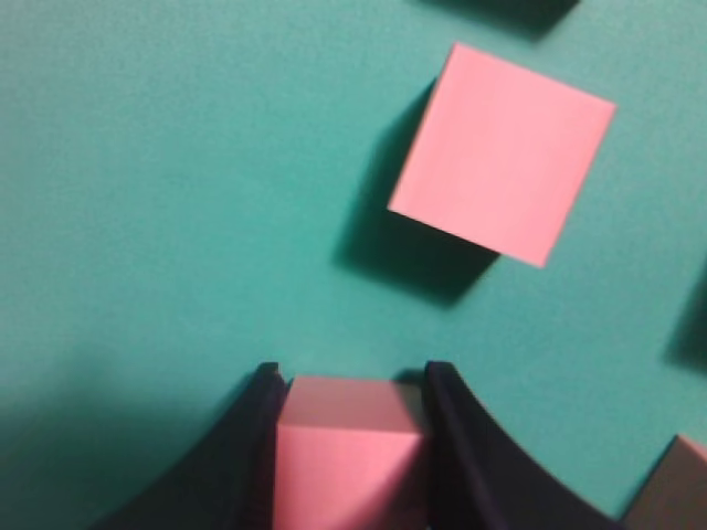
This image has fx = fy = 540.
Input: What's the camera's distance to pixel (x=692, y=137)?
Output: 12.3 centimetres
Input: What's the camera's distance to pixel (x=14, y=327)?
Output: 13.9 centimetres
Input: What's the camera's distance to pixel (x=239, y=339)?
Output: 13.6 centimetres
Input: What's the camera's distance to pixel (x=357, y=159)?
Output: 12.8 centimetres
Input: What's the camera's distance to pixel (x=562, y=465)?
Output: 13.6 centimetres
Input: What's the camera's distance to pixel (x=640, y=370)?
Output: 13.1 centimetres
